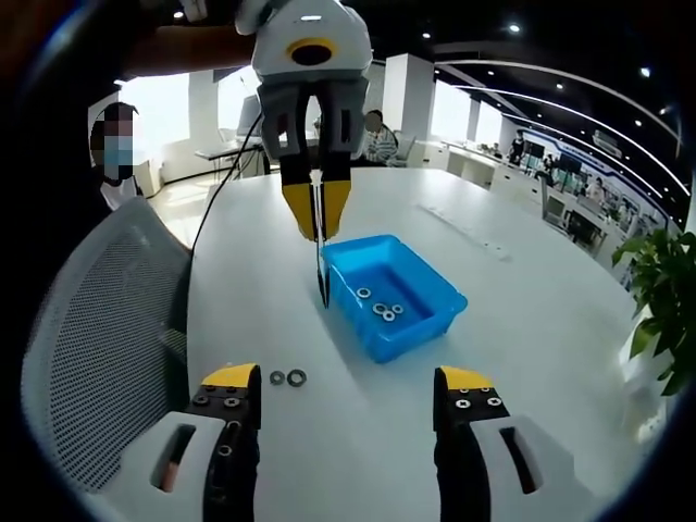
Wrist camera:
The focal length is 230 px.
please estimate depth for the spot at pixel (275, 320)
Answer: 26.6cm
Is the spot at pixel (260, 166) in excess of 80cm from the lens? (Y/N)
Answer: Y
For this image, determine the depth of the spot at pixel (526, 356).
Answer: 22.6cm
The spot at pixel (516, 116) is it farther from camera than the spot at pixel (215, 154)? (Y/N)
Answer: Y
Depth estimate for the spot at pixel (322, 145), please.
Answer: 15.4cm
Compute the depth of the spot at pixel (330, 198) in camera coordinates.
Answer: 16.4cm
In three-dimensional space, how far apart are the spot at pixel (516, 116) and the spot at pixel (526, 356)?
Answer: 732.9cm
